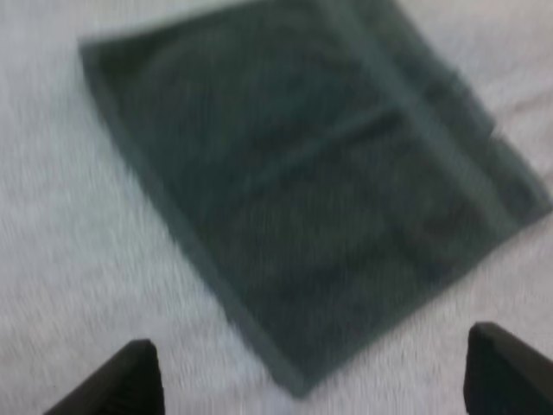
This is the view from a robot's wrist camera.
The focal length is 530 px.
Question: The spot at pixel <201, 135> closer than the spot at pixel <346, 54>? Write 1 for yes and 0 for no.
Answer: 1

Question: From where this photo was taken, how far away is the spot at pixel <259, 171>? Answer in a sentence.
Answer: The depth of the spot at pixel <259, 171> is 37.7 centimetres.

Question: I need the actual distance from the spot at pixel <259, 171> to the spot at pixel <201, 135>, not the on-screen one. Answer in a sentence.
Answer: The distance separating the spot at pixel <259, 171> and the spot at pixel <201, 135> is roughly 4.8 centimetres.

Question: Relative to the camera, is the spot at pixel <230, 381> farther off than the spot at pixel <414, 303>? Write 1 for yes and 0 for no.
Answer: 0

